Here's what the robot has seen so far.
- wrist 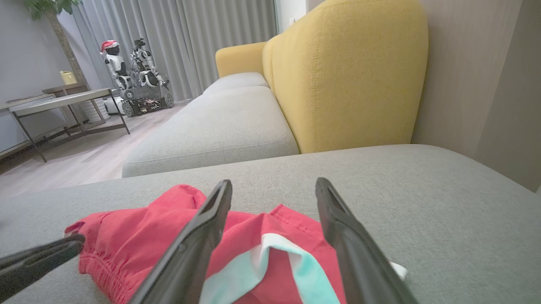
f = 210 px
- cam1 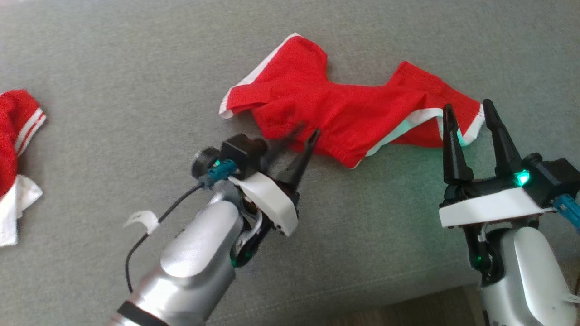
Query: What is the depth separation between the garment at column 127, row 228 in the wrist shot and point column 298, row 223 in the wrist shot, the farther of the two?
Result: 4.5 cm farther.
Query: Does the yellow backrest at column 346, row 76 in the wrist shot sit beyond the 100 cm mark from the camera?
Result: no
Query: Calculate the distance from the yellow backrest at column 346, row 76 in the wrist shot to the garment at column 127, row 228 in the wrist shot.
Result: Just about 50.6 cm.
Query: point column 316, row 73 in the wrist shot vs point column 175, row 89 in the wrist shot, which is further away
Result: Point column 175, row 89 in the wrist shot, by depth.
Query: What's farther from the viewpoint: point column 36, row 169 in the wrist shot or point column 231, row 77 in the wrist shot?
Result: Point column 231, row 77 in the wrist shot sits farther back.
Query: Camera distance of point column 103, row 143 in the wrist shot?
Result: Close to 196.5 cm.
